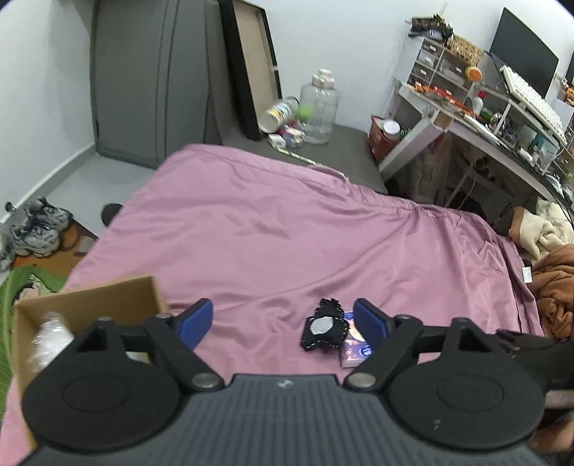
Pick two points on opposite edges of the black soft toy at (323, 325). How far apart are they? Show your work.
Actual size ≈ 5.3 cm
Edges: (305, 321), (348, 331)
Size in pixels = √((348 - 305)² + (331 - 321)²) = 44 px
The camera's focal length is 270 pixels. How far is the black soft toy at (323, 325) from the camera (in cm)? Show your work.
Distance from the camera = focal length · actual size / size in pixels = 270 · 5.3 / 44 = 32.5 cm
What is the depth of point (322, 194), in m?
0.503
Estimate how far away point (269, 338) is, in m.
0.298
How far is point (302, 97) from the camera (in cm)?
72.9
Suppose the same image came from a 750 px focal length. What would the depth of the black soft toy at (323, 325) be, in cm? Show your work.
Distance from the camera = focal length · actual size / size in pixels = 750 · 5.3 / 44 = 90.3 cm
